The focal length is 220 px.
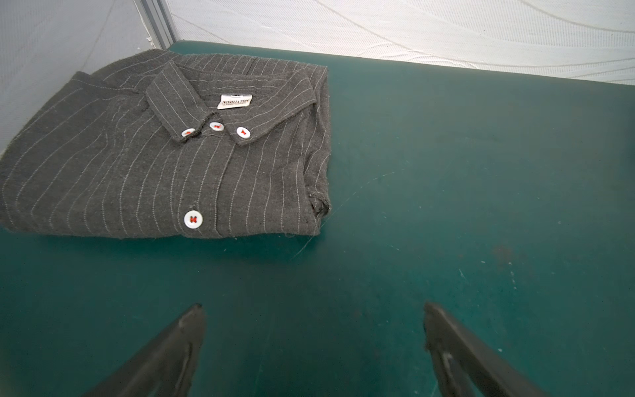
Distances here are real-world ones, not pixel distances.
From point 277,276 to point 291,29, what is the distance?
34.1 centimetres

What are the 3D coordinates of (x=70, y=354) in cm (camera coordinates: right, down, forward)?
(-14.5, 8.9, 13.1)

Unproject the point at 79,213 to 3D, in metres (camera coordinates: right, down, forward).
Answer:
(-0.161, 0.013, 0.151)

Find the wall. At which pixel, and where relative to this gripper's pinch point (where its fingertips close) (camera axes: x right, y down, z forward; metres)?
[51,41], offset (-0.286, -0.204, 0.146)

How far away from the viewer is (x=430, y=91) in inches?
12.15

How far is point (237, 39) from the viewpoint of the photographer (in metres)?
0.35

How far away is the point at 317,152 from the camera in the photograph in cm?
20.7

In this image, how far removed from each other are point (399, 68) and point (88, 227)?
0.40m

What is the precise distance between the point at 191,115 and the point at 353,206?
0.528 feet

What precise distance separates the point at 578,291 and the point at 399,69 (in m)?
0.31

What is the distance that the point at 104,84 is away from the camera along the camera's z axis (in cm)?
21.7

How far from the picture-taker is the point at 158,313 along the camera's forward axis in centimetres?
14.5

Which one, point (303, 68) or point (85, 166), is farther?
point (303, 68)

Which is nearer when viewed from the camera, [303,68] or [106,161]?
[106,161]

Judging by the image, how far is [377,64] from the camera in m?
0.35

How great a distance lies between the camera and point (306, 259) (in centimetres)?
16.8

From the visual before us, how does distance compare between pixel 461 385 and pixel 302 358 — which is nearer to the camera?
pixel 461 385

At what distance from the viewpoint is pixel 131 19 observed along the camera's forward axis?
0.33 metres
